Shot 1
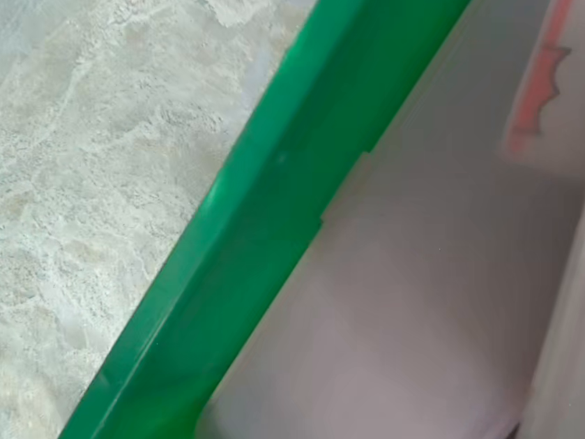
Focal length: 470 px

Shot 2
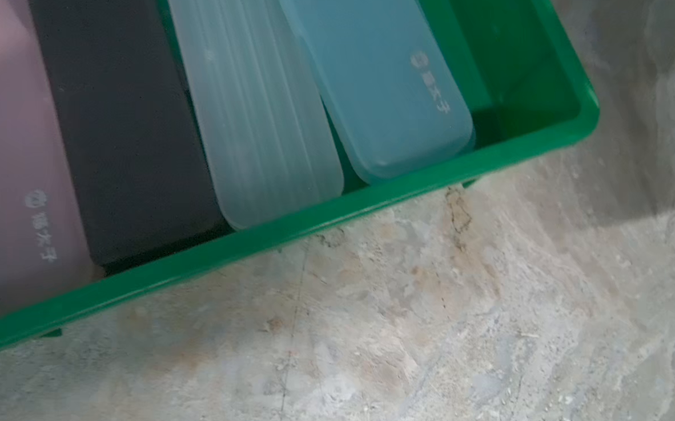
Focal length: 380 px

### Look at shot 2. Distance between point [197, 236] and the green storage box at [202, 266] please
The green storage box at [202, 266] lies at a distance from point [197, 236] of about 43 millimeters.

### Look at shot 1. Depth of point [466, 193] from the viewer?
The scene depth at point [466, 193] is 130 millimeters.

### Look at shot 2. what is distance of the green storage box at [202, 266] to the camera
The green storage box at [202, 266] is at a depth of 167 millimeters.

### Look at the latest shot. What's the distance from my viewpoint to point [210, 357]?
Point [210, 357] lies at roughly 216 millimeters from the camera.

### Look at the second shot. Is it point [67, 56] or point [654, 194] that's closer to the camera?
From the camera's viewpoint, the closer of point [67, 56] and point [654, 194] is point [67, 56].

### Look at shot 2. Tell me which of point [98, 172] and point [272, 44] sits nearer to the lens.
Of point [98, 172] and point [272, 44], the shallower in depth is point [98, 172].

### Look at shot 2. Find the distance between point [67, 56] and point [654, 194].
Point [67, 56] and point [654, 194] sit about 388 millimeters from each other.

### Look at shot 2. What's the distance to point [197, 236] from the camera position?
From the look of it, point [197, 236] is 206 millimeters from the camera.

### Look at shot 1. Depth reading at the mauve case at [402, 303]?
The range from the camera to the mauve case at [402, 303] is 138 millimeters.

